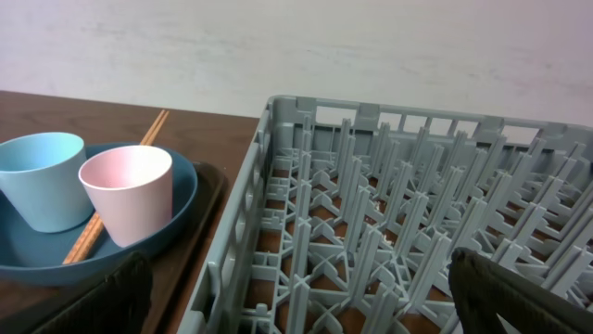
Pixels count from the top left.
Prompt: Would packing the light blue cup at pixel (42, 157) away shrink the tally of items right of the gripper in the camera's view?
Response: no

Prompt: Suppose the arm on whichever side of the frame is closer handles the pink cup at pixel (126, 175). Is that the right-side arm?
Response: no

